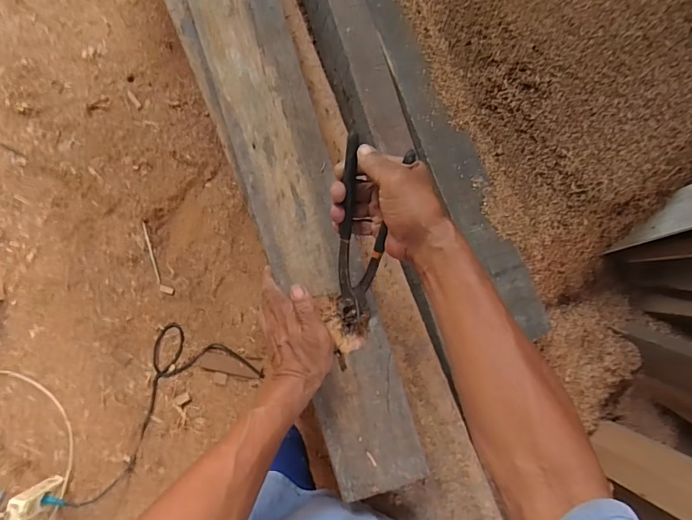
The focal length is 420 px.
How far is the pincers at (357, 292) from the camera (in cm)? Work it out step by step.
Edge pixels: (409, 150), (356, 323)
Physical size ≈ 20.0 cm
Size in pixels = √((409 − 356)² + (323 − 150)²) = 181 px
Depth = focal length × physical size / size in pixels = 420 × 20.0 / 181 = 46.4 cm
